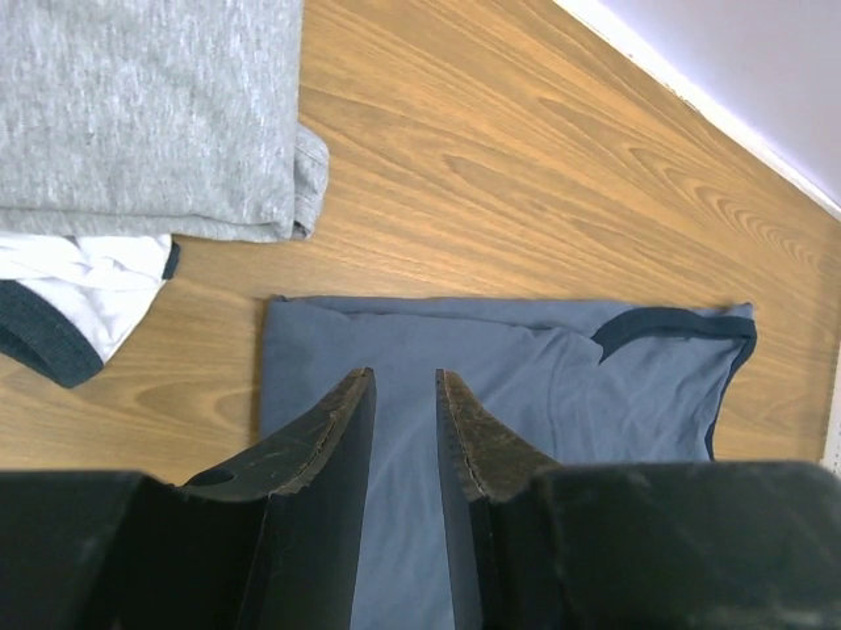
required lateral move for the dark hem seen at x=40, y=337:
left
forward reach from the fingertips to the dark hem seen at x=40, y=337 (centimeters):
4
